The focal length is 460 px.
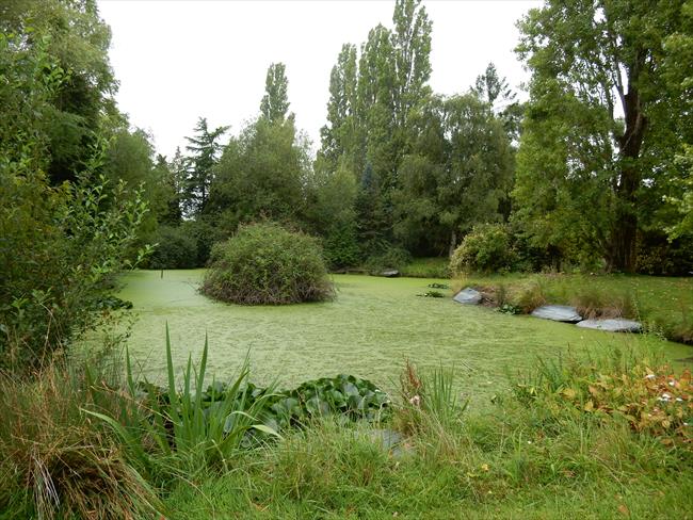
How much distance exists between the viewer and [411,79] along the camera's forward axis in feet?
79.4

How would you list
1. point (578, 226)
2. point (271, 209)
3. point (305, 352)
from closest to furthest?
point (305, 352)
point (578, 226)
point (271, 209)

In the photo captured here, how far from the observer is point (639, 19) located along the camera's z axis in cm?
945

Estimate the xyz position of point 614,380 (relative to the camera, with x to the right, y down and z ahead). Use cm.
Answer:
(164, 74, 282)

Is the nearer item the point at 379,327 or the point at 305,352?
the point at 305,352

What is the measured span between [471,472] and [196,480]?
1201mm

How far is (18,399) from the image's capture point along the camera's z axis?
2010 mm

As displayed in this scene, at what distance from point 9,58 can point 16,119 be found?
0.39 meters

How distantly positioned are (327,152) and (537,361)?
26245 millimetres

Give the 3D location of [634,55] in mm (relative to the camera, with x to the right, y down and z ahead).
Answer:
(6150, -4354, 9852)

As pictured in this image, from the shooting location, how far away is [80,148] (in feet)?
30.0

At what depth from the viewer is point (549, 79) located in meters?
10.5

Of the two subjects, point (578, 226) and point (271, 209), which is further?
point (271, 209)

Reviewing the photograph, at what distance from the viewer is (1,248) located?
273 centimetres

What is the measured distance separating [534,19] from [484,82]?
59.8 ft

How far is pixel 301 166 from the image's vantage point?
2002cm

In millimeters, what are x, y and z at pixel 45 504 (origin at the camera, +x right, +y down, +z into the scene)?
(-1119, 909, 1716)

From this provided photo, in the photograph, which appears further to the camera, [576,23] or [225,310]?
[576,23]

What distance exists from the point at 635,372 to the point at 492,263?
10831mm

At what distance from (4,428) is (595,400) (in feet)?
9.83

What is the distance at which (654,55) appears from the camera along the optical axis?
9164 mm

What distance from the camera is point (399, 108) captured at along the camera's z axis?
24094 millimetres

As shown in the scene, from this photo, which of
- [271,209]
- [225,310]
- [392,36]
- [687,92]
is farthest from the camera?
[392,36]
